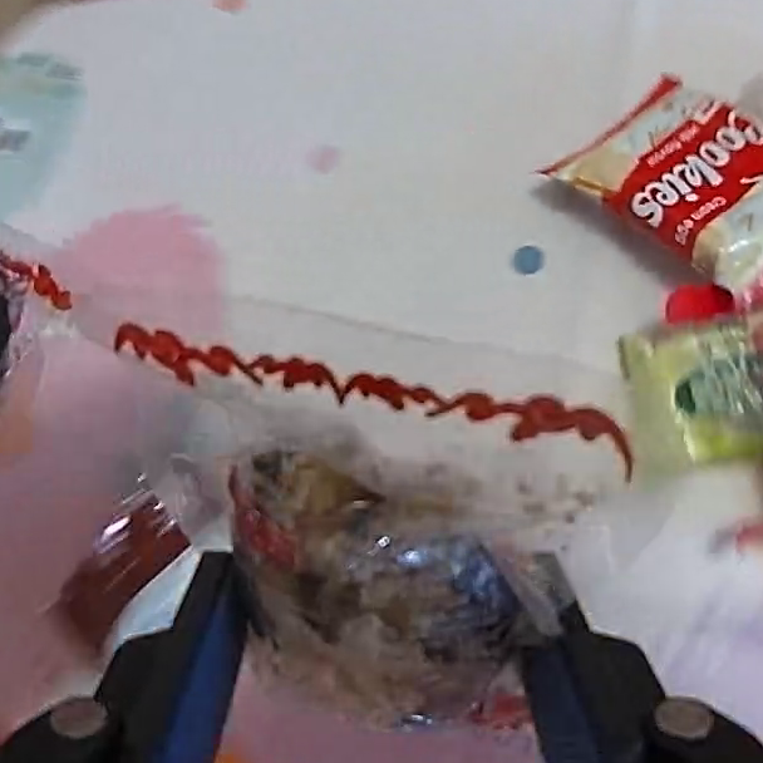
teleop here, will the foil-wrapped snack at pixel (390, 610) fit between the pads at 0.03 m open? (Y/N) N
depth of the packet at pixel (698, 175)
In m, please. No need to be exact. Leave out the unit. 0.21
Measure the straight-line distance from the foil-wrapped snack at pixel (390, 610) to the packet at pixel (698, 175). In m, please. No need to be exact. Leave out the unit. 0.17
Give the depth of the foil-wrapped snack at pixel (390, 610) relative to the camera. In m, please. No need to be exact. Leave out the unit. 0.10
